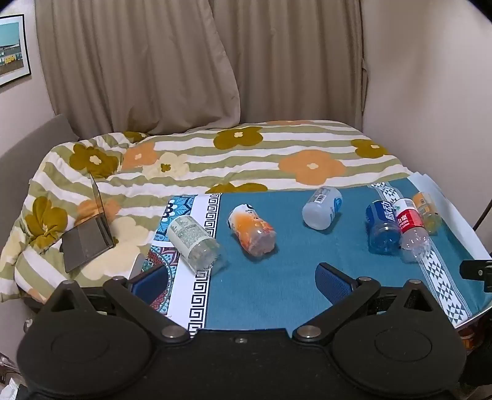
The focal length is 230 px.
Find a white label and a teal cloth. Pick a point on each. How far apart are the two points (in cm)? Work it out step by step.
White label: pixel (185, 232), depth ~ 37.4 cm
Teal cloth: pixel (272, 290), depth ~ 34.6 cm
Gap in the image plane ~ 16.9 cm
Depth gap = 37.4 - 34.6 = 2.8 cm
Total distance = sqrt(gap in the image plane**2 + depth gap**2) = sqrt(16.9**2 + 2.8**2) = 17.1 cm
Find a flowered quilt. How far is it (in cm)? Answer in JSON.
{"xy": [137, 170], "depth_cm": 109.6}
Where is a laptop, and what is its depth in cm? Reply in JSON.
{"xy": [91, 238], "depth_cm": 73.4}
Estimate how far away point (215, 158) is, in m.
1.077
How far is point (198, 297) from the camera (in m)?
0.346
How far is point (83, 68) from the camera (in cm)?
103.5
